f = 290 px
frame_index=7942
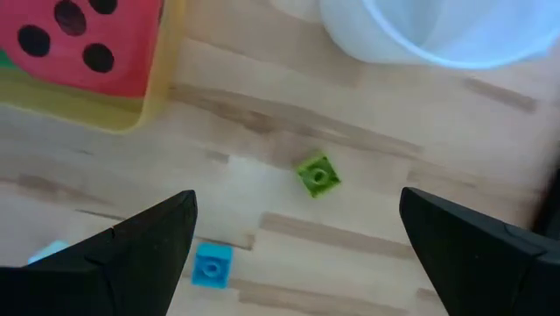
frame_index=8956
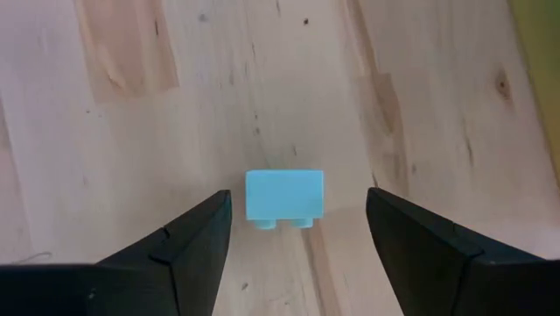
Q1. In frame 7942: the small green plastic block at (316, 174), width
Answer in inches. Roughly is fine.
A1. About 1 inch.

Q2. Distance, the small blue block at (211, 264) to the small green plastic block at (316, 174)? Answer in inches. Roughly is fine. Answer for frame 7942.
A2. They're about 5 inches apart.

